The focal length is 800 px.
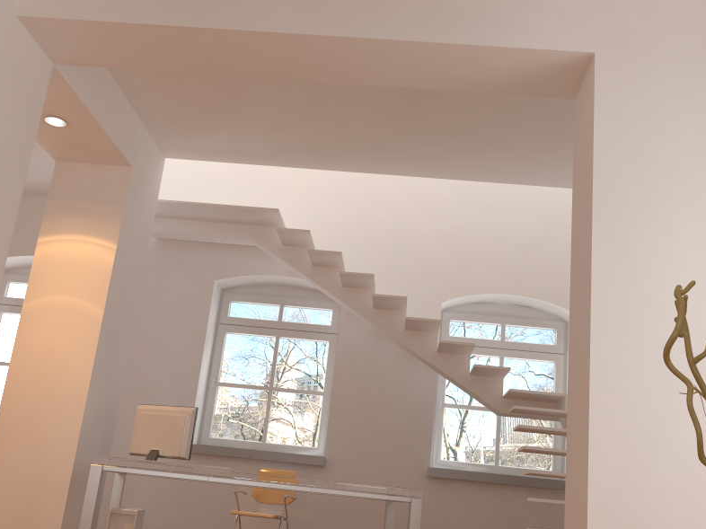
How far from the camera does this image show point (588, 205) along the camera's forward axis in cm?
401

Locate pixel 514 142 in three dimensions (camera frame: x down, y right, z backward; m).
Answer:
(-0.94, 1.24, -6.13)

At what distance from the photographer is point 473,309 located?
8190 millimetres

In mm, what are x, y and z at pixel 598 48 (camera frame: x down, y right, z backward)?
(-1140, 1294, -4178)

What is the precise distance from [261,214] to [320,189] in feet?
4.14

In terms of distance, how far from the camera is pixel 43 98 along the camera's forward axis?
481 centimetres

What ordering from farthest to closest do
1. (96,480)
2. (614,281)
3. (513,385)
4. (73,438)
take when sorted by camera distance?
(513,385) → (73,438) → (96,480) → (614,281)

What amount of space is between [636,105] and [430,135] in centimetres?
227

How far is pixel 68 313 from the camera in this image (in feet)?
19.8

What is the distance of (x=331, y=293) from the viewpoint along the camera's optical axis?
726 cm

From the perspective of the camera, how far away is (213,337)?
820 centimetres

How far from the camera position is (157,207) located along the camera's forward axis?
7.28 metres

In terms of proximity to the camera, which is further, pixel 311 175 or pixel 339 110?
pixel 311 175

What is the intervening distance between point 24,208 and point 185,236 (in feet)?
6.67

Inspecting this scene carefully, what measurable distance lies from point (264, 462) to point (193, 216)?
2.40 metres

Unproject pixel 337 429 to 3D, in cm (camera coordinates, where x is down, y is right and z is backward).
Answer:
(157, -15, -756)

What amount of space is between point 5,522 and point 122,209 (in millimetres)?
2407

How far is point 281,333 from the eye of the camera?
8.20m

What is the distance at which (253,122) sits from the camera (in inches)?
247

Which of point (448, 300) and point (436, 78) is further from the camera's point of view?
point (448, 300)

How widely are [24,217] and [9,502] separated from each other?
11.9ft

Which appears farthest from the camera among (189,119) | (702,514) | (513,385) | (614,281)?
(513,385)

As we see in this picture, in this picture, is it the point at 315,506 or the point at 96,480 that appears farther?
the point at 315,506
